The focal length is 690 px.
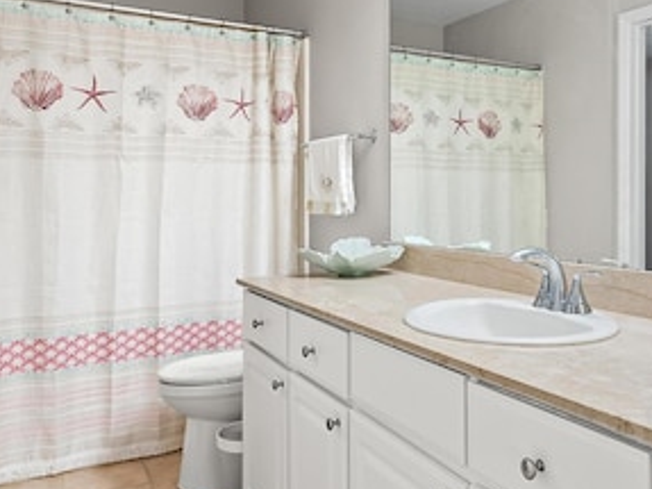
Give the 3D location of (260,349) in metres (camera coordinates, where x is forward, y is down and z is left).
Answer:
(2.09, 0.30, 0.18)

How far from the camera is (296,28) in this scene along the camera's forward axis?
10.7 ft

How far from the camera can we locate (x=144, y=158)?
295 cm

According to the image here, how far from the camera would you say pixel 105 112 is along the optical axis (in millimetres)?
2895

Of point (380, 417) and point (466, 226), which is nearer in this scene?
point (380, 417)

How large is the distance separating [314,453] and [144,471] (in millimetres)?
1417

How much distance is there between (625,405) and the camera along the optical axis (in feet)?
2.74

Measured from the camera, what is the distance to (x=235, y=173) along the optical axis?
10.1ft

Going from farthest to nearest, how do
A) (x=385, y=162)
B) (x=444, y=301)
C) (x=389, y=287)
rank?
(x=385, y=162) → (x=389, y=287) → (x=444, y=301)

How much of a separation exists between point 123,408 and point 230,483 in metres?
0.77

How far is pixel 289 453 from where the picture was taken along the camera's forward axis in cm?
184

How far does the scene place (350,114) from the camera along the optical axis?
278cm

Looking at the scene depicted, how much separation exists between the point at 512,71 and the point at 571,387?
1.21m

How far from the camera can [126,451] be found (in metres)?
3.00

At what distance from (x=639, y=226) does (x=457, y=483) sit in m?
0.72

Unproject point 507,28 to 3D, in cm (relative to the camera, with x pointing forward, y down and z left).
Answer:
(189, -62, -52)

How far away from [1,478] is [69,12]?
5.80ft

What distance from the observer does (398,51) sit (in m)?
2.38

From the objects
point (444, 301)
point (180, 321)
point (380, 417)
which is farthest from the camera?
point (180, 321)

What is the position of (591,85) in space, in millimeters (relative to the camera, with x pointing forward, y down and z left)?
(1606, -391, -656)

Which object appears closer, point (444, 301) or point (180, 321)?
point (444, 301)

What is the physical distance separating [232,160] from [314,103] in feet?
1.44
